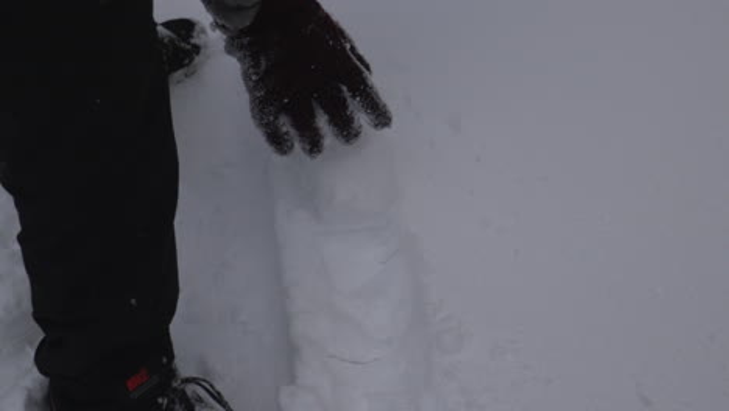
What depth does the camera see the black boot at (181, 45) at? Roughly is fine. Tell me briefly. Maybe 1.7 m.
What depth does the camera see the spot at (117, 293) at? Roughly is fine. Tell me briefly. Maybe 1.3 m.
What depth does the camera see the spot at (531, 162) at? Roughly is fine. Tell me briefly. Maybe 1.6 m.
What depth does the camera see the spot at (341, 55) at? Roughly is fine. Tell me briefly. Maybe 1.4 m.
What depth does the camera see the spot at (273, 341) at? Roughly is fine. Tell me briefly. Maybe 1.6 m.
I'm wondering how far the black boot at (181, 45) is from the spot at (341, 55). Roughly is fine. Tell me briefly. Approximately 0.4 m.
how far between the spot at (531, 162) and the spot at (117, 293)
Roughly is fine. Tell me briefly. About 0.7 m apart.
